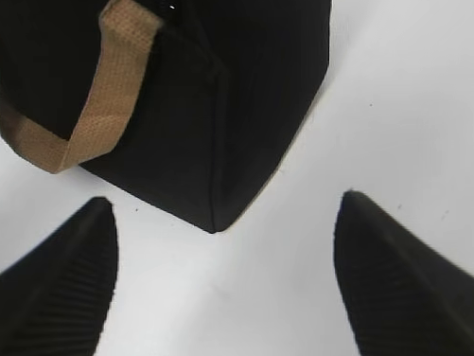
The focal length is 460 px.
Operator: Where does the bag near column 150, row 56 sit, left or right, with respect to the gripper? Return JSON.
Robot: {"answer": "left"}
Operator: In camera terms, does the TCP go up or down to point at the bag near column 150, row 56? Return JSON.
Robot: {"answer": "up"}
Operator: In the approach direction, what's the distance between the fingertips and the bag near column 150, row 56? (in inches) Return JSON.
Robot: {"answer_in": 3.6}
